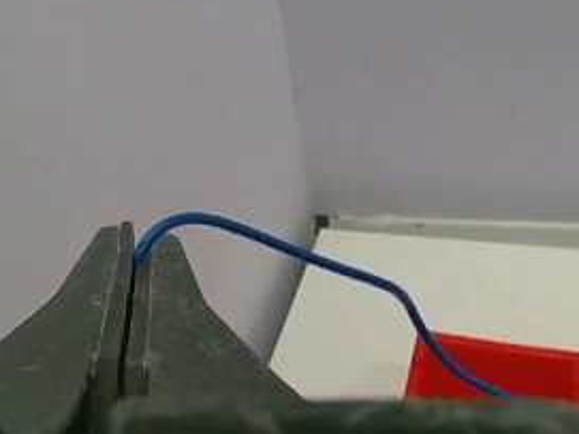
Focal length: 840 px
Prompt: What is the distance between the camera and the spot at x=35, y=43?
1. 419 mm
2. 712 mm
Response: 1.

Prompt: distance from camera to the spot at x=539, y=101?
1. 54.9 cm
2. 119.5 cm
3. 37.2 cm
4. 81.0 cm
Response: 4.

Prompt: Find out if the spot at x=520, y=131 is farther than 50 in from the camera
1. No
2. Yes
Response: 1.

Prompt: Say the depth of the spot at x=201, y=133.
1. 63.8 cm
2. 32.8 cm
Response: 1.

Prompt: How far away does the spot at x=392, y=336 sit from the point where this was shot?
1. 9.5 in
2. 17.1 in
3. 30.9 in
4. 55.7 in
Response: 3.

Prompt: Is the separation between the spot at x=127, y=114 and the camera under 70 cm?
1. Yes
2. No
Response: 1.

